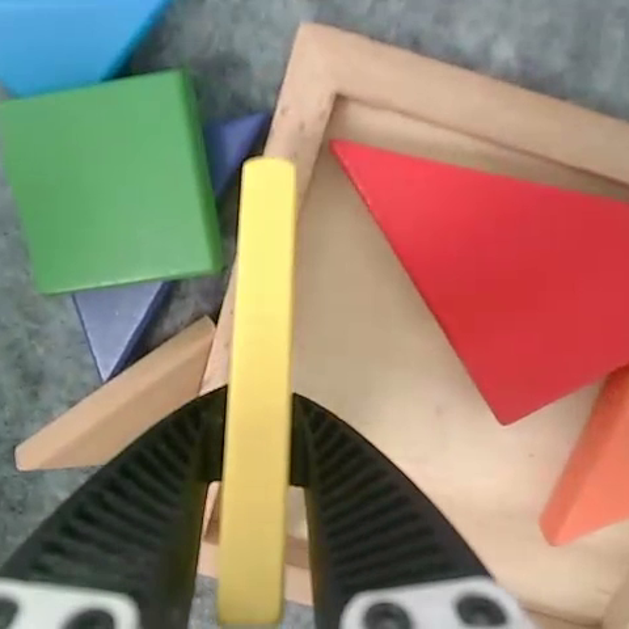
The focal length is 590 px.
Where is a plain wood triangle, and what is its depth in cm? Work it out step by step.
Position in the image: (121, 413)
Endpoints: (39, 469), (208, 349)
Span in the image = sqrt((208 - 39)^2 + (469 - 349)^2) = 207 px
True span ≈ 4.1 cm
Depth = focal length * true span / span in the image = 590 * 4.1 / 207 = 11.7 cm
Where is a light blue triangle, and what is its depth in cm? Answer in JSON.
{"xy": [37, 33], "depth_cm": 10.5}
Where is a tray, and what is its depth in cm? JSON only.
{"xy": [494, 112], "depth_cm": 10.7}
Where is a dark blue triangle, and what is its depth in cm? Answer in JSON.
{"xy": [129, 328], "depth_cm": 12.3}
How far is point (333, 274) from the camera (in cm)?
12.4
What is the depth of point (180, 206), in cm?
10.7
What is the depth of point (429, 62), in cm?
10.6
